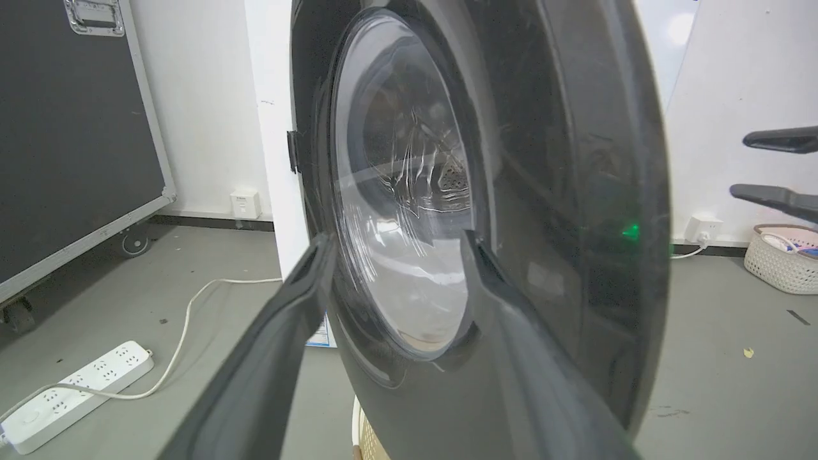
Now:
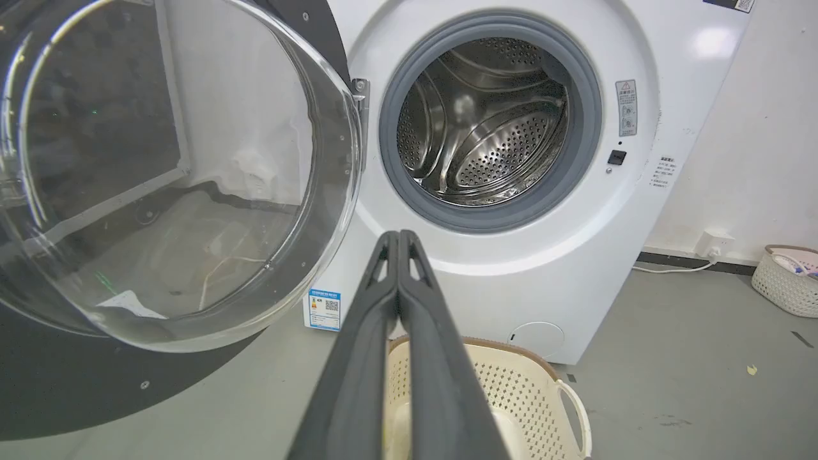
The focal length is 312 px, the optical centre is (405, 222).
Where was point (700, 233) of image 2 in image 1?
[688, 219]
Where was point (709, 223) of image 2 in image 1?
[696, 207]
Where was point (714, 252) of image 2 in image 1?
[703, 237]
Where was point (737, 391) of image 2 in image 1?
[735, 375]
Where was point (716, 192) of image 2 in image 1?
[699, 177]
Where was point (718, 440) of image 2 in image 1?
[718, 427]
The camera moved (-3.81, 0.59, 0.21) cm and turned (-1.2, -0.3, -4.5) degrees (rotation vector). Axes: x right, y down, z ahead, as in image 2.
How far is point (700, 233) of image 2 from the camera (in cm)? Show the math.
Match in image 1: (688, 219)
Lens distortion: too large to triangulate
Depth ≈ 107.2 cm
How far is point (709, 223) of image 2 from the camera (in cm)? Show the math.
Match in image 1: (696, 207)
Lens distortion: too large to triangulate
Depth ≈ 105.2 cm
